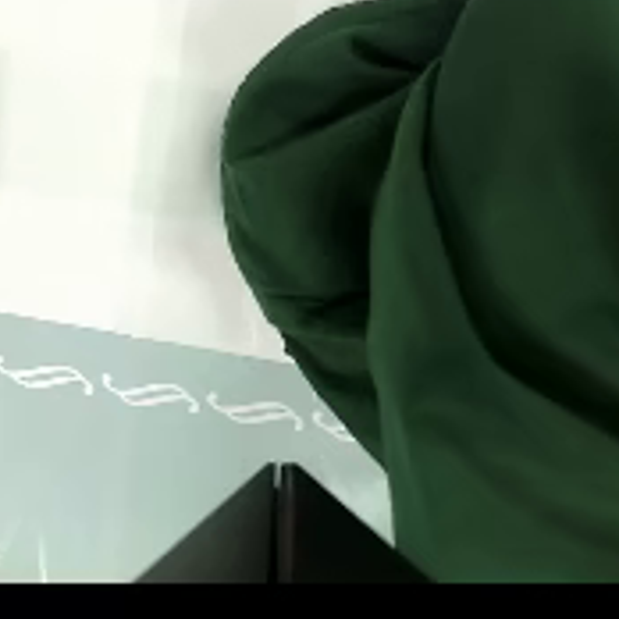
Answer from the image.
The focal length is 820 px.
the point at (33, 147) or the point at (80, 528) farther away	the point at (80, 528)
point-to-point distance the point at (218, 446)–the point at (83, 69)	13.3 cm
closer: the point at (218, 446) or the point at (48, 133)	the point at (48, 133)
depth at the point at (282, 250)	23.3 cm
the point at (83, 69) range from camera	24.4 cm
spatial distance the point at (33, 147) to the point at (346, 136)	10.0 cm
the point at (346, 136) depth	21.8 cm
